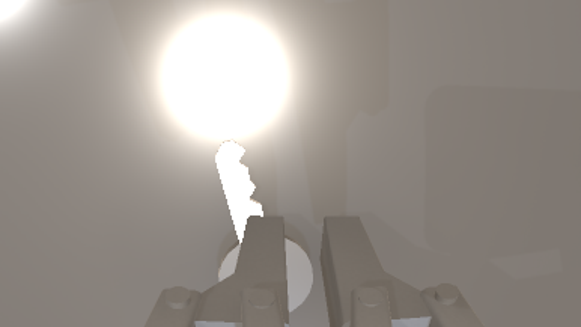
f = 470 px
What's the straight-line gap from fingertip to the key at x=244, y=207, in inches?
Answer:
0.6 inches
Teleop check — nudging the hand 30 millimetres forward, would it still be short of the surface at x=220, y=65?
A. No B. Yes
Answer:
A.
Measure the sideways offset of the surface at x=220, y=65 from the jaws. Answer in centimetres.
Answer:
2.0 centimetres to the left
